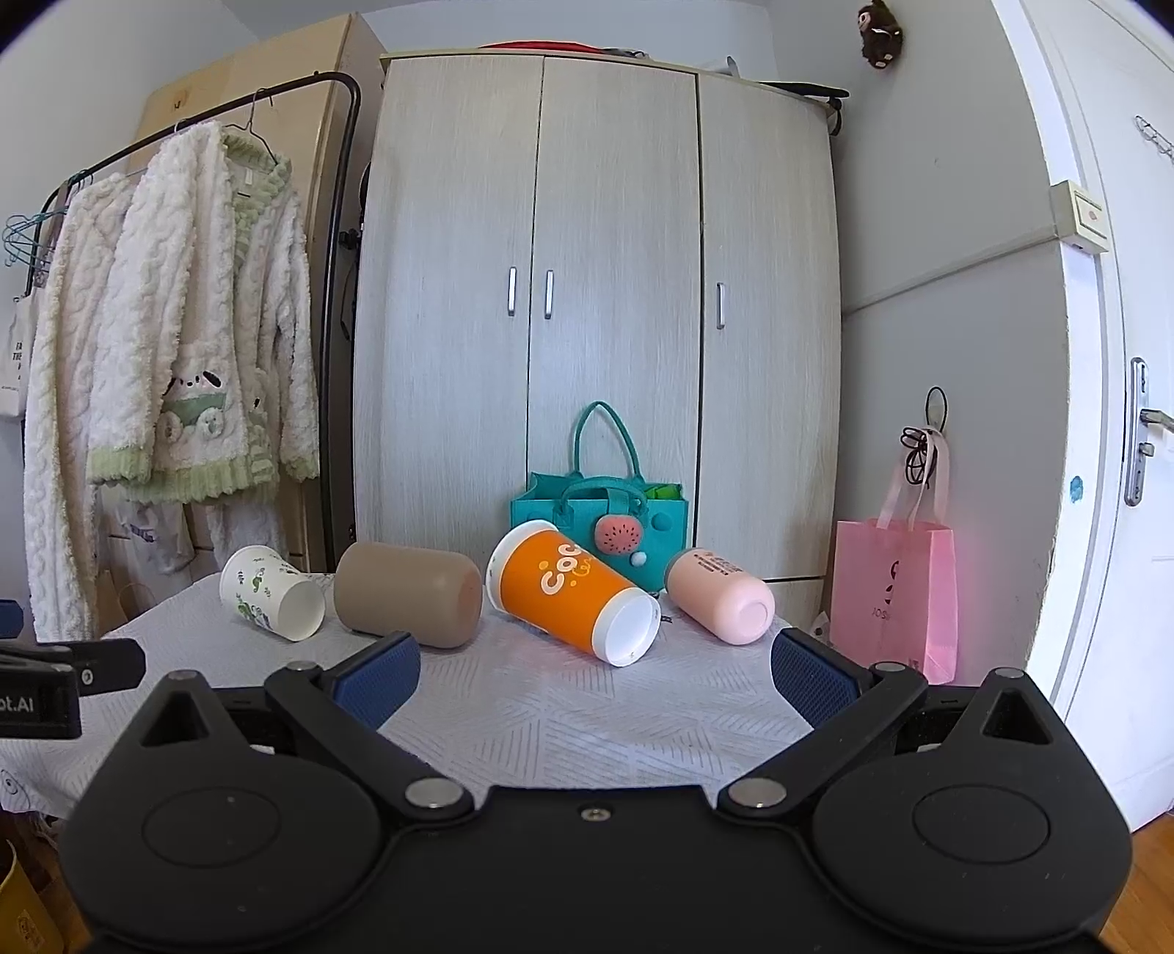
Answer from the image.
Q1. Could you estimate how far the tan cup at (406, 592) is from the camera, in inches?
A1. Approximately 15 inches.

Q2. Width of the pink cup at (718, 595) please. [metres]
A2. Approximately 0.06 metres.

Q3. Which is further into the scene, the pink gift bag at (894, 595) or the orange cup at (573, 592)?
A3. The pink gift bag.

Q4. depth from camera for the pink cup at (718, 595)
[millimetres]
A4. Approximately 433 millimetres.

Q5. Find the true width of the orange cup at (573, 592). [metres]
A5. Approximately 0.07 metres.

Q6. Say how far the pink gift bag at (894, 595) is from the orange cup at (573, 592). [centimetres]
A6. Approximately 71 centimetres.

